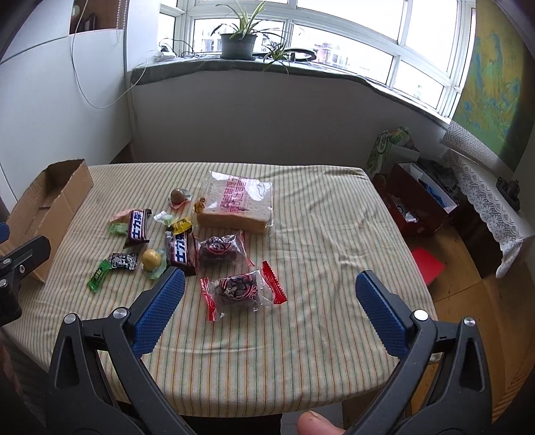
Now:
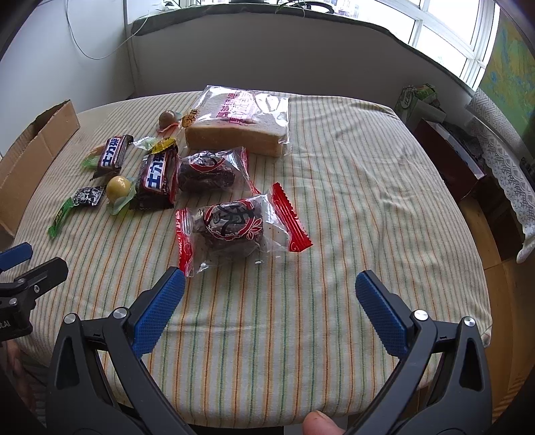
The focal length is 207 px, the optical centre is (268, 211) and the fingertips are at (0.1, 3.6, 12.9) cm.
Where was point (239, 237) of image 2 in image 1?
[244, 298]
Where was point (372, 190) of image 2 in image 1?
[333, 254]
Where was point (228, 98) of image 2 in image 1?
[227, 186]
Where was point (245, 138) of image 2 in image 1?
[241, 221]
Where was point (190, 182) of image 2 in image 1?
[207, 259]
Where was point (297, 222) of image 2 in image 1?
[278, 286]
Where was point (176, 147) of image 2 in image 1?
[191, 228]
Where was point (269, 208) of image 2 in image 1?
[261, 278]
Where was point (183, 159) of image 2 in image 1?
[201, 242]
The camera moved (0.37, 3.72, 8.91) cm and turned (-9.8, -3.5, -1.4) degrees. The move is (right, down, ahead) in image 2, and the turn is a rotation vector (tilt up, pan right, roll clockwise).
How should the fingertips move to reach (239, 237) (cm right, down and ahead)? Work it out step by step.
In image 1: (244, 298)
Lens distortion: too large to triangulate
Estimated depth ≈ 12.1 cm
Right of the camera = (x − centre x) × depth ÷ focal length = (239 − 268) × 12.1 ÷ 207 = -1.7 cm
Down from the camera = (y − centre y) × depth ÷ focal length = (237 − 211) × 12.1 ÷ 207 = 1.5 cm
Offset = (right, down, depth) − fingertips = (-1.7, 1.5, 12.1) − (0.1, 3.6, 12.9) = (-1.8, -2.1, -0.8) cm
Would the fingertips close on that exact spot? no
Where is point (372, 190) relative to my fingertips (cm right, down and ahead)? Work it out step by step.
In image 1: (333, 254)
Lens distortion: too large to triangulate
Estimated depth ≈ 19.0 cm
Right of the camera ≈ 10.5 cm
Down from the camera ≈ -2.2 cm
Offset = (right, down, depth) − fingertips = (10.5, -2.2, 19.0) − (0.1, 3.6, 12.9) = (10.4, -5.8, 6.1) cm
Would the fingertips close on that exact spot? no
